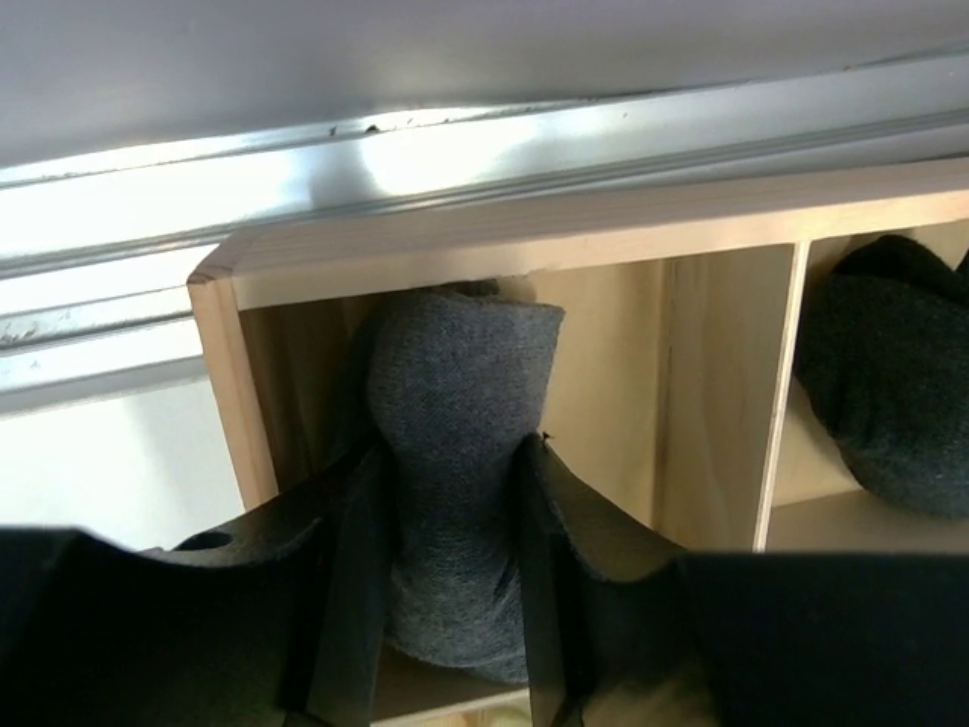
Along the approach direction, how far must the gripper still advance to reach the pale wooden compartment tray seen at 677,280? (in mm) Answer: Close to 44 mm.
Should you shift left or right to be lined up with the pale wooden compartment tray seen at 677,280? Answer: From what I can see, right.
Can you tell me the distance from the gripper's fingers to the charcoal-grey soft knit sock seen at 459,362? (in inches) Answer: The charcoal-grey soft knit sock seen at 459,362 is 1.5 in away.
